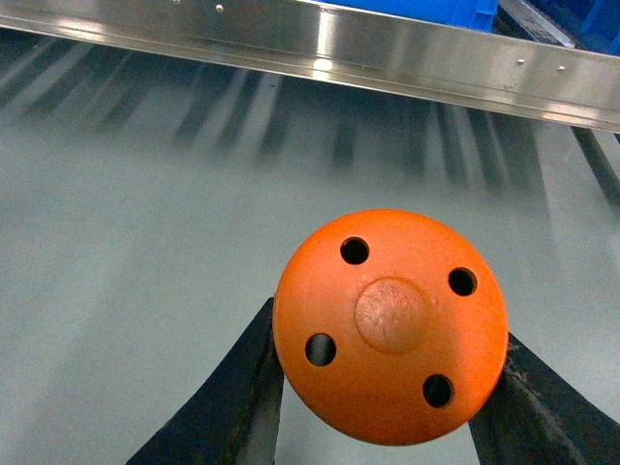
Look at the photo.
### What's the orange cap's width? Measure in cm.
4.4 cm.

